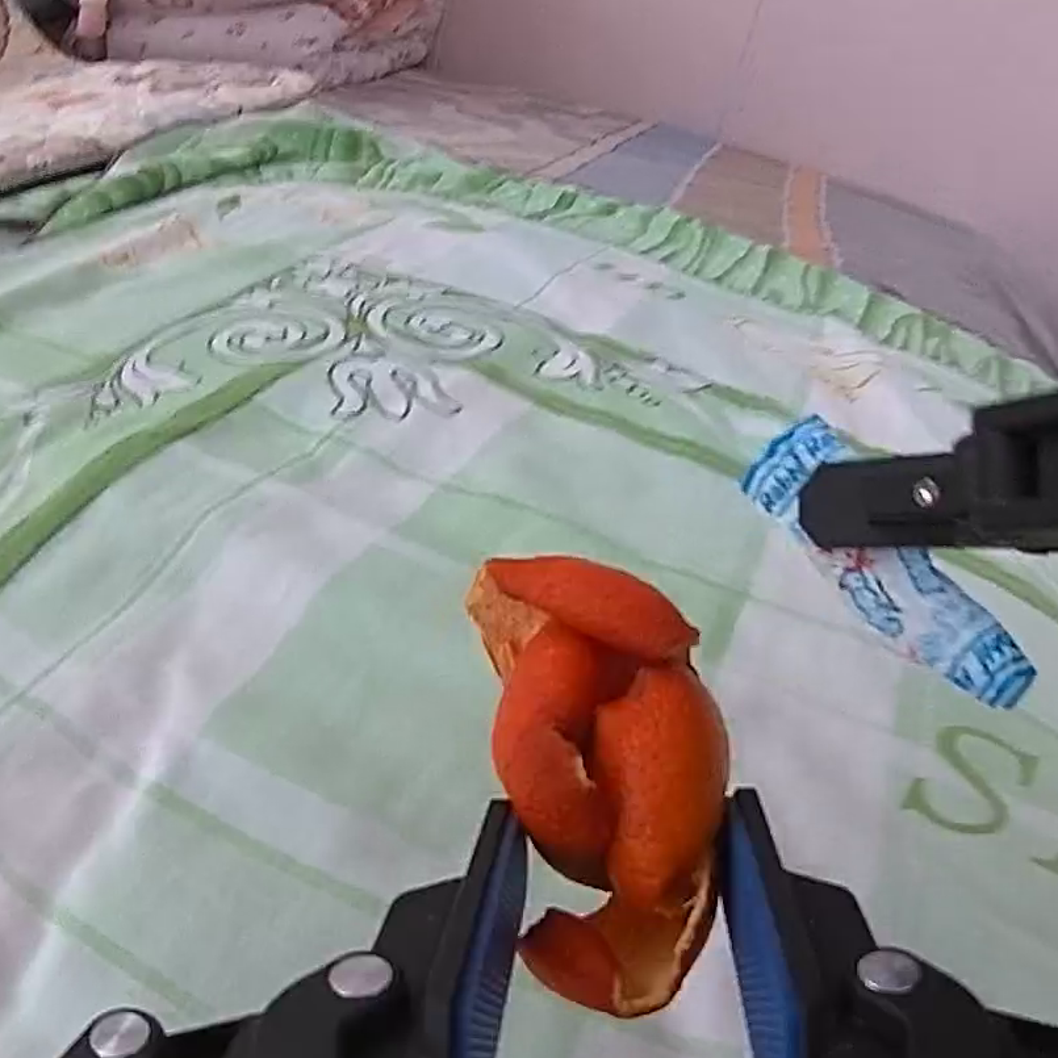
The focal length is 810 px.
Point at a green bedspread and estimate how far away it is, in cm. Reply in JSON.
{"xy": [23, 651], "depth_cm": 19.4}
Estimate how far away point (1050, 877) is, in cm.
22.9
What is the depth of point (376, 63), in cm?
112.4
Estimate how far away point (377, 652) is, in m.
0.233
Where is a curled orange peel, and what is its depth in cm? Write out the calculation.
Pixel: (606, 728)
Edge pixels: (579, 558), (649, 1012)
Size in pixels = √((649 − 579)² + (1012 − 558)²) = 459 px
Actual size ≈ 6.8 cm
Distance from the camera = focal length × actual size / size in pixels = 810 × 6.8 / 459 = 12.0 cm
